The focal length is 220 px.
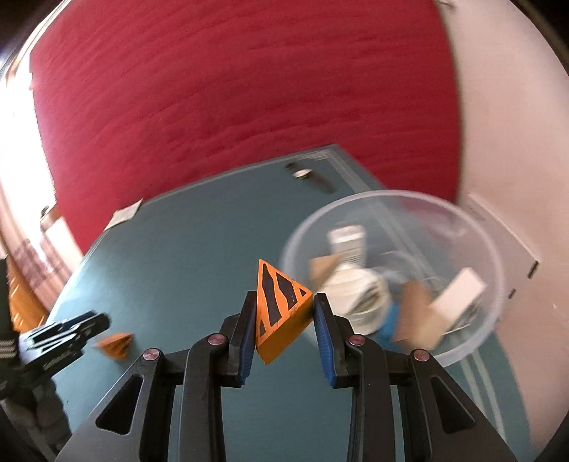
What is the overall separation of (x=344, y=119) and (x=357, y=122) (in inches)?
1.52

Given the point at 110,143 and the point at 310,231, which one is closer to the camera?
the point at 310,231

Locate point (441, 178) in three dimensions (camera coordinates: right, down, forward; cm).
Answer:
(56.2, -22.3, 62.1)

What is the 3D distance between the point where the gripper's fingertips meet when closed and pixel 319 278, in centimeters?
7.1

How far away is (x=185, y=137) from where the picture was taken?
0.53 meters

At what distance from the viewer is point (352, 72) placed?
44.3cm

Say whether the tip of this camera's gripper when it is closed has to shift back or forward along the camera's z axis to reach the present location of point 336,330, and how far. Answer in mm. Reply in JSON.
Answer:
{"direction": "back", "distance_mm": 45}

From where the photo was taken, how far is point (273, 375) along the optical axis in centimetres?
15.7

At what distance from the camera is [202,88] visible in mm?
457

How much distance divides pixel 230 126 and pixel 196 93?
14.3cm

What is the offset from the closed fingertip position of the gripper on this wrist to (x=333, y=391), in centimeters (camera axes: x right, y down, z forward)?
(3.5, 7.7, 0.7)

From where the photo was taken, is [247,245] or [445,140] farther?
[445,140]

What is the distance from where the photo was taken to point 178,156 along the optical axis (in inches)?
22.13

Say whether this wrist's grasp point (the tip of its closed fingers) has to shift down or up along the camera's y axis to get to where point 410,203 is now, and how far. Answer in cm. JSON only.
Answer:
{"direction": "up", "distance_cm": 8.6}

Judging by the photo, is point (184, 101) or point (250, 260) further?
point (184, 101)

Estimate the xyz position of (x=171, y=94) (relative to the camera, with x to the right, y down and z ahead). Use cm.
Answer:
(-31.6, -40.8, 45.3)

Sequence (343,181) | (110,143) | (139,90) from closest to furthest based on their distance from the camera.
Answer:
(343,181), (139,90), (110,143)

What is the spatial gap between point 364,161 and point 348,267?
0.53 m

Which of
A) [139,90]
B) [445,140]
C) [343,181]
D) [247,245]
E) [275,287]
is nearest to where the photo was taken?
[275,287]

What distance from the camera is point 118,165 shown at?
21.49 inches

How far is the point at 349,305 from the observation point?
0.15 metres

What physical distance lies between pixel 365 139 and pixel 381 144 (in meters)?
0.06

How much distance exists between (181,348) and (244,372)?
164mm

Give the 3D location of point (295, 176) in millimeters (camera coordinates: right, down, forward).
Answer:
(22, -132, 438)

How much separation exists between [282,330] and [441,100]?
0.79 metres

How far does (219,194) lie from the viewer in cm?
47.3

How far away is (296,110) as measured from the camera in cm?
51.2
